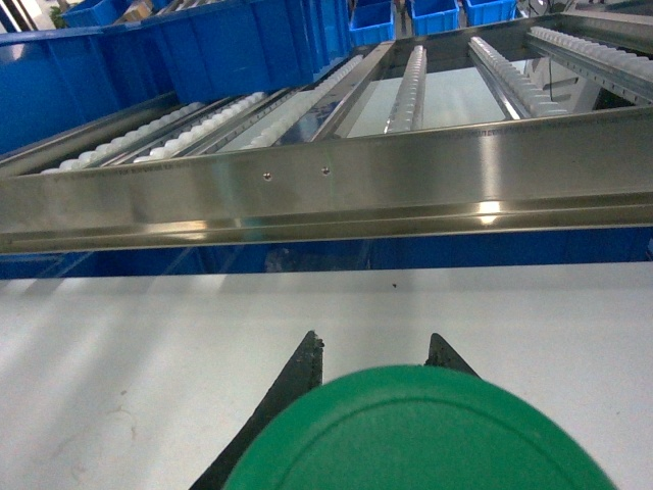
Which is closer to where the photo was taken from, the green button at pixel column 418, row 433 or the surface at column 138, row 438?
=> Out of the green button at pixel column 418, row 433 and the surface at column 138, row 438, closest to the camera is the green button at pixel column 418, row 433.
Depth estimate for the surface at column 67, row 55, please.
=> The distance from the camera to the surface at column 67, row 55 comes out to 73.1 cm.
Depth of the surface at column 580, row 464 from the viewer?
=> Seen from the camera, the surface at column 580, row 464 lies at a depth of 6.2 cm.
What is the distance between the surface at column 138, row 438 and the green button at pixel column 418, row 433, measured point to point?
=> The straight-line distance between the surface at column 138, row 438 and the green button at pixel column 418, row 433 is 38.6 cm.
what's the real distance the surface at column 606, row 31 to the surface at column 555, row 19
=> A straight line from the surface at column 606, row 31 to the surface at column 555, row 19 would be 26.8 cm long.
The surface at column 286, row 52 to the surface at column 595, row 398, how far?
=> distance from the surface at column 286, row 52 to the surface at column 595, row 398 is roughly 75.9 cm
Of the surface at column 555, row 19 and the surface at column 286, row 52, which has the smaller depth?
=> Looking at the surface at column 555, row 19 and the surface at column 286, row 52, the camera sits closer to the surface at column 286, row 52.
